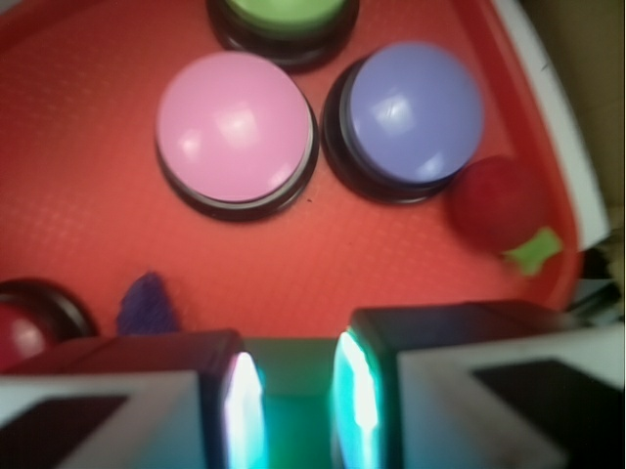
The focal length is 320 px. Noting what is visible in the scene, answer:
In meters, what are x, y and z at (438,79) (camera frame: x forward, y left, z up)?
(0.154, -0.069, 0.079)

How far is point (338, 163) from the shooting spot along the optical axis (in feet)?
0.57

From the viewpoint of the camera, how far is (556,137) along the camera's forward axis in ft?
0.68

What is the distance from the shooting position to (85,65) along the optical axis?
175mm

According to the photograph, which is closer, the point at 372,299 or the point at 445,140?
the point at 445,140

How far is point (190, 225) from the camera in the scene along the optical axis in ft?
0.59

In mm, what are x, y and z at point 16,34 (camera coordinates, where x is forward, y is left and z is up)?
(168, 170, 124)

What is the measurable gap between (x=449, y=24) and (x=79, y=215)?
0.826 feet

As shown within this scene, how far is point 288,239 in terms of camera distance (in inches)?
7.22

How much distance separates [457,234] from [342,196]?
0.242 feet

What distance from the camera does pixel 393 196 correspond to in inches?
6.79

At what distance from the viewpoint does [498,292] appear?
0.641ft

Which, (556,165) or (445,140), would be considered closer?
(445,140)

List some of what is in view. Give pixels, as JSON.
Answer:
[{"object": "green block", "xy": [291, 386]}]

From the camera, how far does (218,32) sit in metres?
0.17

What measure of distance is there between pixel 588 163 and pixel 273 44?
9.14 inches

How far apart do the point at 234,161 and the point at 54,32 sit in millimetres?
147
